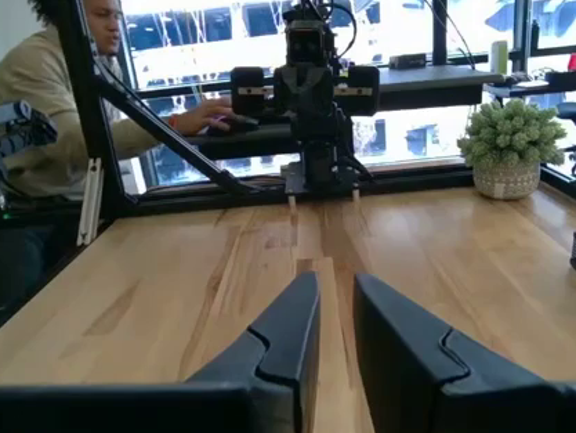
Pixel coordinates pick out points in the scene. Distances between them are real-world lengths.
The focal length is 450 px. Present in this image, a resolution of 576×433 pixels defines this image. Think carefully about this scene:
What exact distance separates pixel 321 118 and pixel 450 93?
0.455 metres

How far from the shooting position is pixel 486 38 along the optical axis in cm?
310.2

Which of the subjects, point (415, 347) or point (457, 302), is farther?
point (457, 302)

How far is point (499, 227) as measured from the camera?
1.897ft

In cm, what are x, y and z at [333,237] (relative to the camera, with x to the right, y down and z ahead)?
(6.2, 2.8, 60.9)

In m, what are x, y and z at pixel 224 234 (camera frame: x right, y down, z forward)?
(-0.093, 0.026, 0.663)

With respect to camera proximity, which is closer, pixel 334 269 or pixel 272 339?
pixel 272 339

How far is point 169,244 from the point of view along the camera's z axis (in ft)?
2.140

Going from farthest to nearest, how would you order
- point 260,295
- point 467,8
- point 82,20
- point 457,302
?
point 467,8, point 82,20, point 260,295, point 457,302

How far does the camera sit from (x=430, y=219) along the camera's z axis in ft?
2.062

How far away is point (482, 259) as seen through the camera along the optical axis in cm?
50.5

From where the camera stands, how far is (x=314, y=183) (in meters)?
0.757

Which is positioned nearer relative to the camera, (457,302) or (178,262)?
(457,302)

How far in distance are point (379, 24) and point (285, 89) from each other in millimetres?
2303

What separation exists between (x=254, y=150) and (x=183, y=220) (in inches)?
15.25

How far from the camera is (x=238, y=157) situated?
1.086 meters

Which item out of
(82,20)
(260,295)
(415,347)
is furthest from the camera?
(82,20)

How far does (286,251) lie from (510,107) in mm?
380

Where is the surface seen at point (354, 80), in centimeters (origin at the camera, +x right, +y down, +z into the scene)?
(8.6, -17.5, 57.7)

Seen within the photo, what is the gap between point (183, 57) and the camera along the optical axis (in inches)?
133.98

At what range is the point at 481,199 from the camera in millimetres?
674

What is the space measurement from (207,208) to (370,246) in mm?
326

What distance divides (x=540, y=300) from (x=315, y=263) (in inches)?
9.57
